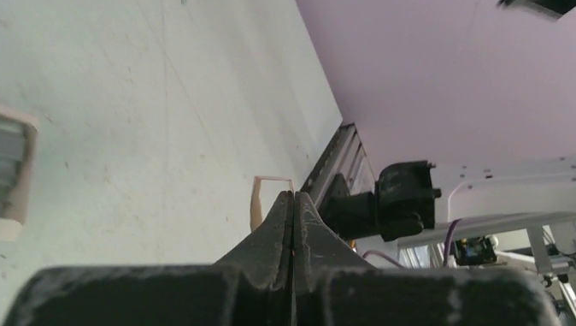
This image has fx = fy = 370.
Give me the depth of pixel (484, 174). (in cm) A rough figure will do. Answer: About 44 centimetres from the camera.
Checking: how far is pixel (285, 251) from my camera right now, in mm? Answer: The camera is 87 millimetres from pixel (285, 251).
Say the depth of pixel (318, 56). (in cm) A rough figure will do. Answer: Maybe 75 centimetres.
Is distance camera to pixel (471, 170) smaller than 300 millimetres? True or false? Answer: false
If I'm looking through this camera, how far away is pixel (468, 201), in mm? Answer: Somewhere near 434 millimetres.
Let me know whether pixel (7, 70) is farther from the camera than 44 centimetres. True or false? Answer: false
